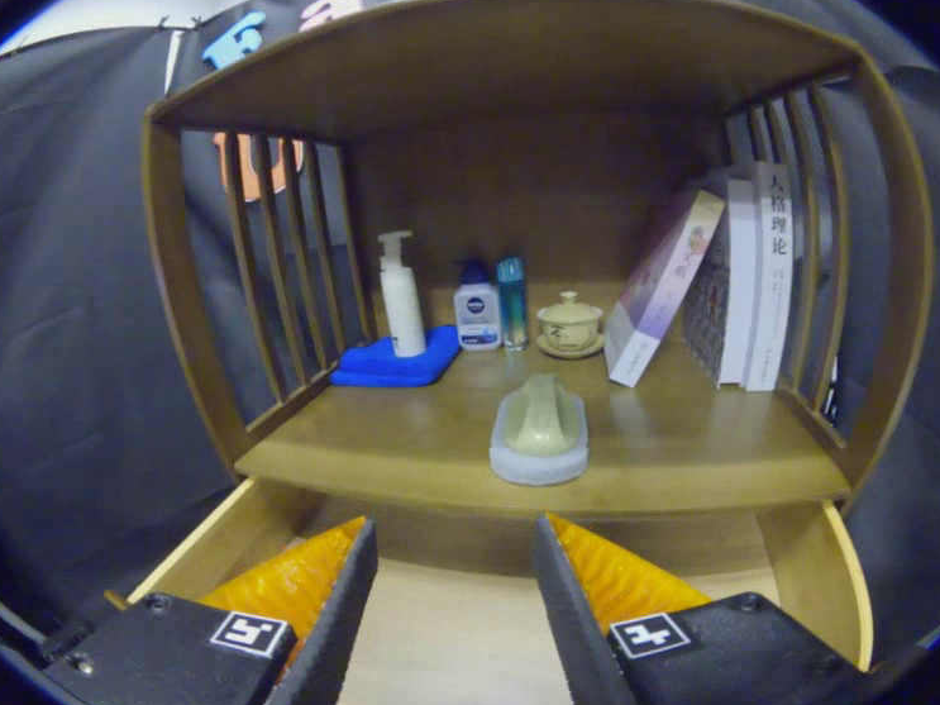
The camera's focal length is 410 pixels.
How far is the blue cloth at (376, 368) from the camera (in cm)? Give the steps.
True size ≈ 16.6 cm
Opposite edges: (332, 378), (458, 350)
Size in the image = √((458 − 332)² + (378 − 350)²) = 129 px
Depth = focal length × true size ÷ size in the image = 410 × 16.6 ÷ 129 = 52.8 cm
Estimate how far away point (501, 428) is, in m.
0.312
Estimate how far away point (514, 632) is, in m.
0.257
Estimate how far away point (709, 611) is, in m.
0.061
